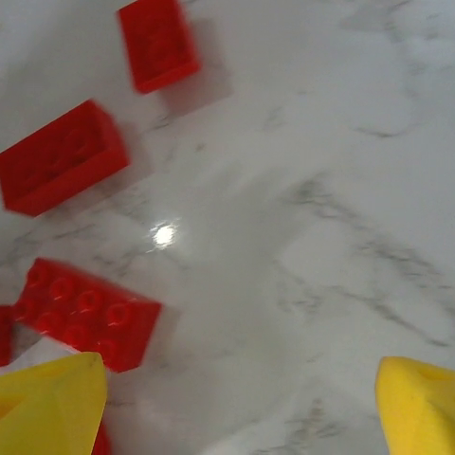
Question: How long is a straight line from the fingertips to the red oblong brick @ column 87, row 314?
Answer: About 95 millimeters.

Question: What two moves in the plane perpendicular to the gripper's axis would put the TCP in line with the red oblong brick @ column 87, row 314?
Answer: Left 67 millimeters; down 29 millimeters.

